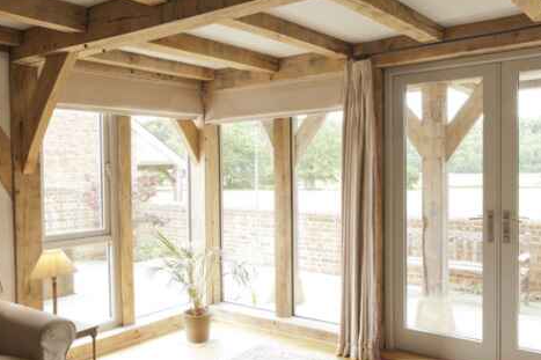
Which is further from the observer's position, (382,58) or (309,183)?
(309,183)

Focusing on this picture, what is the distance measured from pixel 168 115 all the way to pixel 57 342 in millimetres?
2424

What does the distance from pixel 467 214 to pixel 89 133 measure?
3044 mm

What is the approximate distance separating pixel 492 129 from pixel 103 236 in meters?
3.16

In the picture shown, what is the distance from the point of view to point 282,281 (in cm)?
501

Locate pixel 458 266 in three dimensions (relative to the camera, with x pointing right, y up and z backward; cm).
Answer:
(134, -62, -403)

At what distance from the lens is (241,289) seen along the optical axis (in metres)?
5.46

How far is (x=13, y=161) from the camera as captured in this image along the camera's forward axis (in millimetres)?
3688

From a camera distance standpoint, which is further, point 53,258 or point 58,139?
point 58,139

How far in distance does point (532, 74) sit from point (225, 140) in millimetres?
2873

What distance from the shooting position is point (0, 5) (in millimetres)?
2606

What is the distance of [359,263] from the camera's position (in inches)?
167

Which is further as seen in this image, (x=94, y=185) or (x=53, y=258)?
(x=94, y=185)

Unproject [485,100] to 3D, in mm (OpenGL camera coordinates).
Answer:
(1464, 551, -3770)

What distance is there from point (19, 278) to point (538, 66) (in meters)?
3.74

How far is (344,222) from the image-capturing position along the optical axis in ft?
14.0

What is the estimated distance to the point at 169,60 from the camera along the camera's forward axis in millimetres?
4458

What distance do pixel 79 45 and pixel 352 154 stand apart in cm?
215

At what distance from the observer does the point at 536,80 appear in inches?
143

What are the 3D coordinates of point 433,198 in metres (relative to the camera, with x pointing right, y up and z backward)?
(1.20, -0.13, -4.09)

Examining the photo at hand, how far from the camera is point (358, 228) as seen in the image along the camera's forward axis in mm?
4213
